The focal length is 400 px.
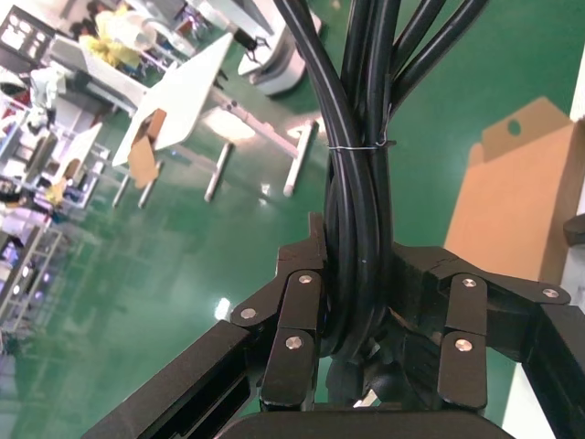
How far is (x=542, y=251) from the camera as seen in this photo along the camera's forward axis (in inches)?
17.07

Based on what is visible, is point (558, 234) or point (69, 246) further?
point (69, 246)

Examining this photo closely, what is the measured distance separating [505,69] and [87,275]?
12.130 ft

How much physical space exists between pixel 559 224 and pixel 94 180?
16.453 feet

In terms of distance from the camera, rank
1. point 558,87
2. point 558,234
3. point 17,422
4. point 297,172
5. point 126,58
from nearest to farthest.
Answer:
point 558,234 → point 558,87 → point 297,172 → point 17,422 → point 126,58

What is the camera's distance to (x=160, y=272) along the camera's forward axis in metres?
2.829

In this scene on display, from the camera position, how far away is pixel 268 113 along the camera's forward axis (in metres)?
2.702

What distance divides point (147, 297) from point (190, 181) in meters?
0.910

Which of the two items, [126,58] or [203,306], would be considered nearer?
[203,306]

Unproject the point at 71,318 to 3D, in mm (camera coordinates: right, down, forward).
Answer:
(-1957, 884, 3579)

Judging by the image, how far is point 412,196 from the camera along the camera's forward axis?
1611 millimetres

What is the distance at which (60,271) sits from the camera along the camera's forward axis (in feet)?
14.093

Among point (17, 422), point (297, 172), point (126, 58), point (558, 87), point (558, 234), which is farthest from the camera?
point (126, 58)

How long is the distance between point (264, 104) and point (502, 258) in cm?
248.4

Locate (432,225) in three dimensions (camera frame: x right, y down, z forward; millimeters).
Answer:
(533, 23, 1489)

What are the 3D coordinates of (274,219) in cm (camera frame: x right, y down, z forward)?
(-9.6, -0.1, 221.6)

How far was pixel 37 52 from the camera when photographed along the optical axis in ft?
16.076

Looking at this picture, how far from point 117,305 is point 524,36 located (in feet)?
10.070

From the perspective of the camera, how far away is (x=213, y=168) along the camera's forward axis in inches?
114.17

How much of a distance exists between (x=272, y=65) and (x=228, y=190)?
33.36 inches

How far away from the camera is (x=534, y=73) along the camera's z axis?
144.1 cm

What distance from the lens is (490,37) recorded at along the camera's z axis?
65.18 inches
